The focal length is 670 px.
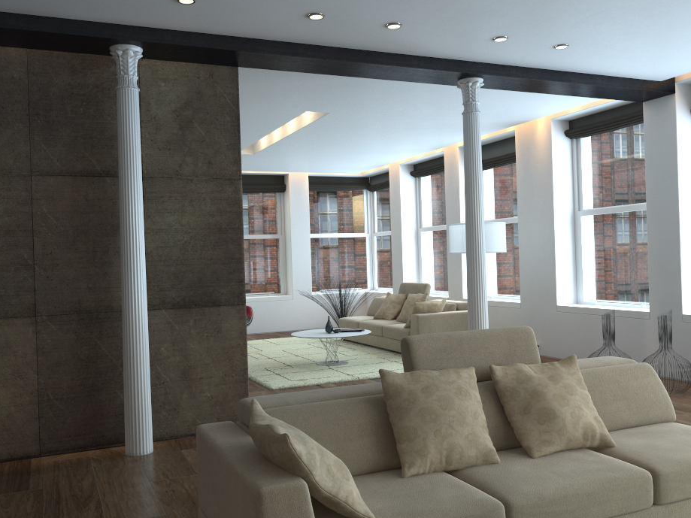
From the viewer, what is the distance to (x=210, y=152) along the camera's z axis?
5230 mm

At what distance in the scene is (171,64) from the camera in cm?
511

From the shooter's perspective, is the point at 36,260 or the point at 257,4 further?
the point at 36,260

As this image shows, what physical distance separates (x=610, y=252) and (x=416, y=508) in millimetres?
6273

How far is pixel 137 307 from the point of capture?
4.69 metres

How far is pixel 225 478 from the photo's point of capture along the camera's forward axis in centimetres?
258

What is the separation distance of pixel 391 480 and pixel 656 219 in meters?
5.32

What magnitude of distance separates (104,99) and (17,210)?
1020 mm

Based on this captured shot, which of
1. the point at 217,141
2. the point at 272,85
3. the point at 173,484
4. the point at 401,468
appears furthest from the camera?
the point at 272,85

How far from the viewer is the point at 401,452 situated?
2.91 meters

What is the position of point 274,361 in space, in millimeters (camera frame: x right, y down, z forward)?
(-936, 1352, 8801)

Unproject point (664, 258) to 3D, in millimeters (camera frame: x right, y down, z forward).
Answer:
(3280, -8, 6922)

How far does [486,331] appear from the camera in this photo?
3487 millimetres

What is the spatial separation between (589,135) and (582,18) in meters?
3.66

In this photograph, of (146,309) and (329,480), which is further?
(146,309)

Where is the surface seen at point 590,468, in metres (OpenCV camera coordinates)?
(1.07, 0.92, 2.94)

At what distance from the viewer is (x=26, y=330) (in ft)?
15.3

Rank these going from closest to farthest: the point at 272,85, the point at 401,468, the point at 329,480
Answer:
the point at 329,480 → the point at 401,468 → the point at 272,85

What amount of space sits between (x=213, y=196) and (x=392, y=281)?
7.34 meters

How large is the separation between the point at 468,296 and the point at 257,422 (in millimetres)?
3734

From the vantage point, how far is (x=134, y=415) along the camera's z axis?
15.3 ft

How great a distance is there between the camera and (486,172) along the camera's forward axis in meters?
10.2

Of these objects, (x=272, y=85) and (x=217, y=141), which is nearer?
(x=217, y=141)
